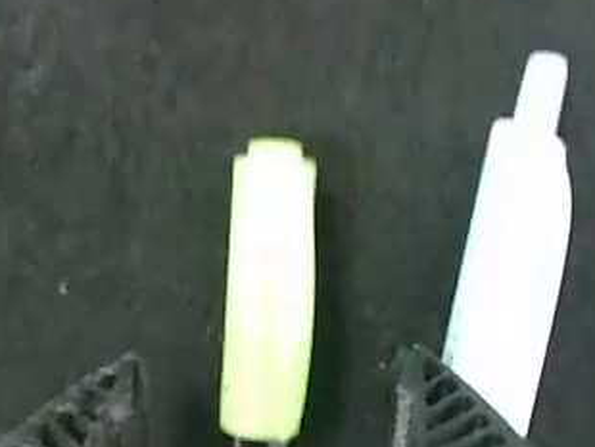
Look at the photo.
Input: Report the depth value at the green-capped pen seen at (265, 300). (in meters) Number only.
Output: 0.123
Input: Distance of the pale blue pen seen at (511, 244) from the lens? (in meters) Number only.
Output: 0.135
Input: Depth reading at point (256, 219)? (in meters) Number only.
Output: 0.124
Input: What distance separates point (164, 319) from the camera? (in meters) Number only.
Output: 0.134
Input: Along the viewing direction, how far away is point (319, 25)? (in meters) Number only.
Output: 0.134
